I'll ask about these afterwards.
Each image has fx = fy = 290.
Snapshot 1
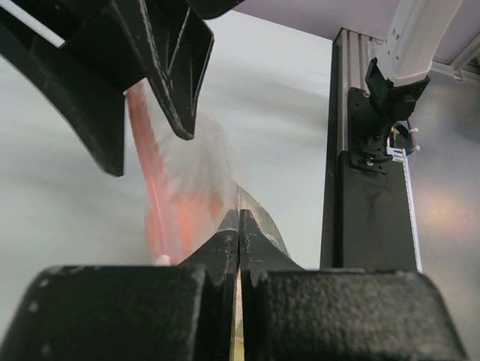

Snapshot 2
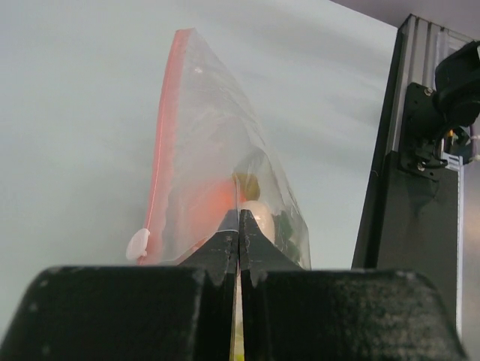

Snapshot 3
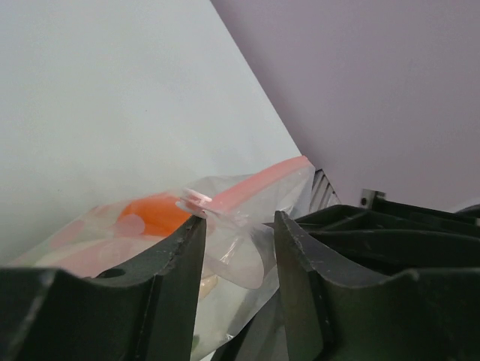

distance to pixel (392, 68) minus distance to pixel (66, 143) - 31 cm
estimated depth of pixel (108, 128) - 37 cm
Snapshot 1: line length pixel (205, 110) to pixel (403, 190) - 37 cm
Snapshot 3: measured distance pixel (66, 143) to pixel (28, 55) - 11 cm
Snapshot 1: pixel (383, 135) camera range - 53 cm
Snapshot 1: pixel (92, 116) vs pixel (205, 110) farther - pixel (205, 110)
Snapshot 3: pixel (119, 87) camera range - 40 cm
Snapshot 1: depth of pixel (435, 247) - 46 cm
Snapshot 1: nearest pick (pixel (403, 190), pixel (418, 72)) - pixel (418, 72)
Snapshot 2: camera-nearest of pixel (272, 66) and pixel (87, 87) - pixel (87, 87)
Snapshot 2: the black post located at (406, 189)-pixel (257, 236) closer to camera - pixel (257, 236)
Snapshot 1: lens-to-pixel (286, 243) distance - 42 cm
